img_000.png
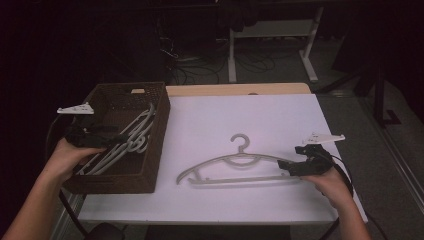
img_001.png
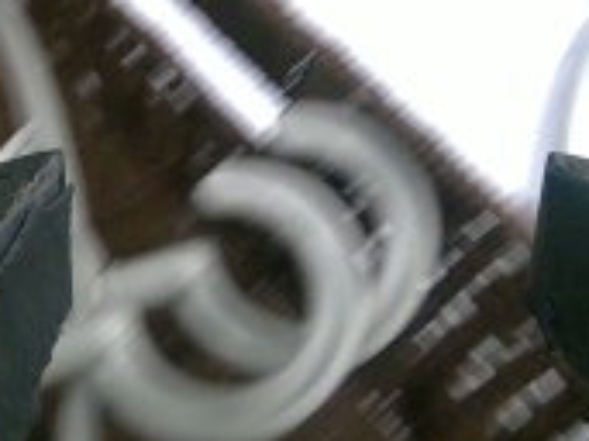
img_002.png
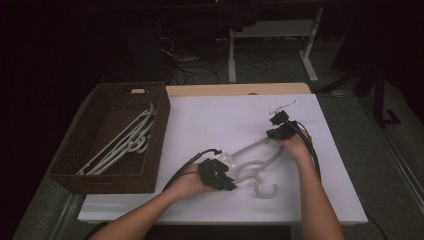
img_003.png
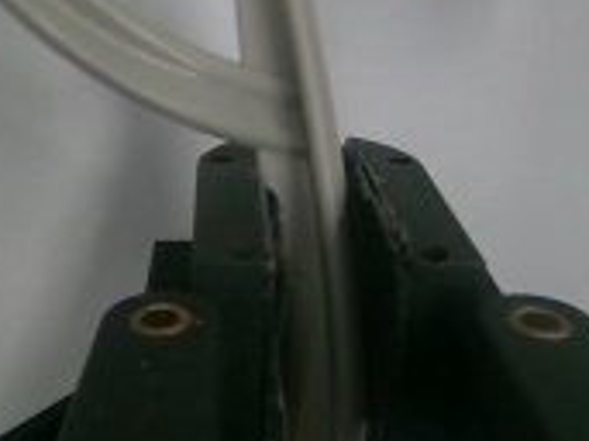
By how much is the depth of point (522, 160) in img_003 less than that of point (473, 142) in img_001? 0.205 m.
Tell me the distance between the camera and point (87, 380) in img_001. 0.209 m.
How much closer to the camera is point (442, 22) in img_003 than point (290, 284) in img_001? 0.129 m.
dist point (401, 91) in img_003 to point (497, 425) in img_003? 0.079 m.
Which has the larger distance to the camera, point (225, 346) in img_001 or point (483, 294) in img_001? Point (225, 346) in img_001.
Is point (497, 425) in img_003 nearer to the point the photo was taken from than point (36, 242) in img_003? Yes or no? Yes.
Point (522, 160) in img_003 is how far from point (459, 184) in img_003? 0.013 m.
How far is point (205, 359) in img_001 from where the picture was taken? 0.252 m.
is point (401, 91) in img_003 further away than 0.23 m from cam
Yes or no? No.
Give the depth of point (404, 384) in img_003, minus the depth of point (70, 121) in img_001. -0.195 m.
